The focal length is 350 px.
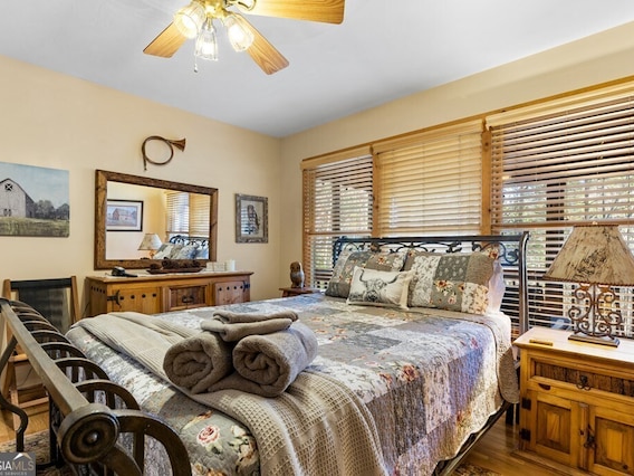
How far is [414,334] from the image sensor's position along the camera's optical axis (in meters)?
1.75

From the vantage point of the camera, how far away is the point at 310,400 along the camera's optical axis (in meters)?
1.00

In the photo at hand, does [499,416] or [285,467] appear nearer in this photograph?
[285,467]

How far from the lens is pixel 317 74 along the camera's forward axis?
2916 millimetres

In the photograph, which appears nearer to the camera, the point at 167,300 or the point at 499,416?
the point at 499,416

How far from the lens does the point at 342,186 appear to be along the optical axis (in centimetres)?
393

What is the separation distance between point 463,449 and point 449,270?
1.10 metres

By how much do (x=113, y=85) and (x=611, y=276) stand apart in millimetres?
3905

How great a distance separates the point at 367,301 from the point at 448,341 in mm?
909

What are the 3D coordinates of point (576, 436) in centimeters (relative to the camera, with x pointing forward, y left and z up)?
(178, -133, -102)

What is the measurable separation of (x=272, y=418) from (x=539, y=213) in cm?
248

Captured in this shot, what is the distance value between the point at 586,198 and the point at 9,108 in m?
4.24

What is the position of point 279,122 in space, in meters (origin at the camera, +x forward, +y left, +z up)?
(4.06, 0.43, 1.34)

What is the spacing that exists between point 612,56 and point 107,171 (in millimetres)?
3977

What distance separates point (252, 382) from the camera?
1007mm

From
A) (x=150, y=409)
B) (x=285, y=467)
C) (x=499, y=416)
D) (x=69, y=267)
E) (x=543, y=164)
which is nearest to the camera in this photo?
(x=285, y=467)

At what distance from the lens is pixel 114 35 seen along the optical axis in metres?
2.38

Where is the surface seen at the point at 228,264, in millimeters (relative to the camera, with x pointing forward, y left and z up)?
(3794, 960, -284)

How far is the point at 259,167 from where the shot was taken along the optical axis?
4.43 m

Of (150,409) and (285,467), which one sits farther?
(150,409)

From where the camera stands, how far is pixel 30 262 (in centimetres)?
280

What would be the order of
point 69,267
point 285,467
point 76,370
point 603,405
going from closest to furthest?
point 285,467
point 76,370
point 603,405
point 69,267

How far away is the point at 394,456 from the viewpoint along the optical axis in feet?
3.90
